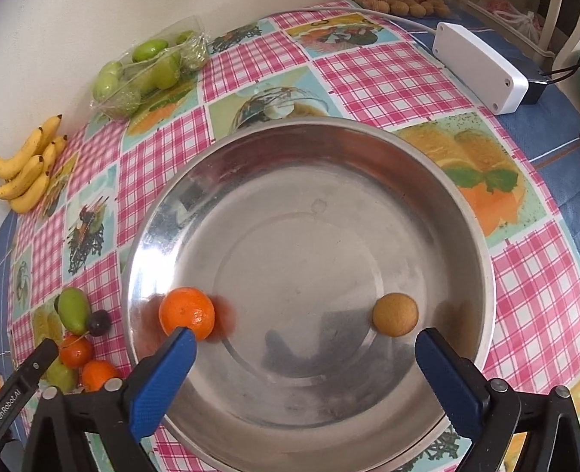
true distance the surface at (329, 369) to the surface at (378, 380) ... 3 cm.
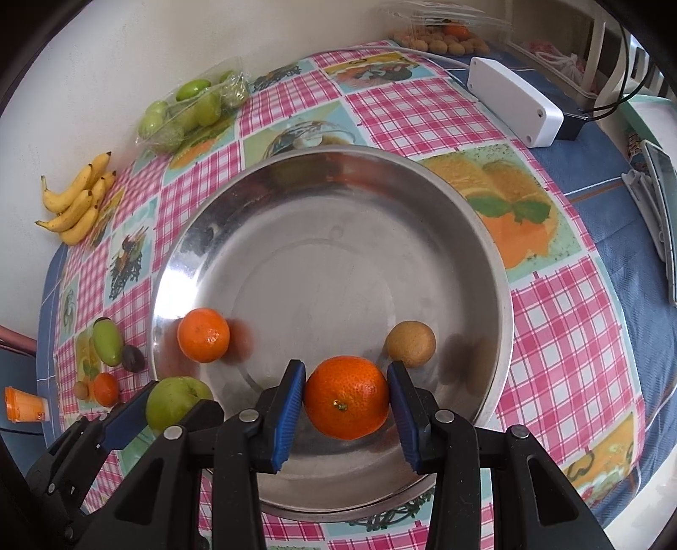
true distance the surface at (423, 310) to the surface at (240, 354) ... 12 cm.
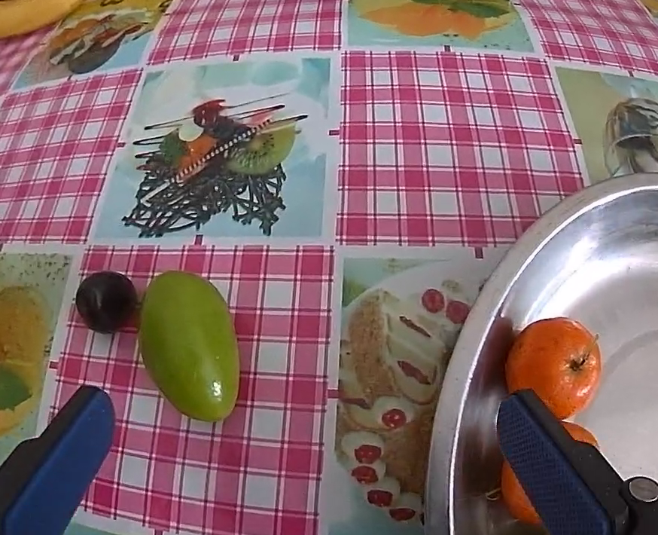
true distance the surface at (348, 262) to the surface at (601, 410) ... 12 cm.
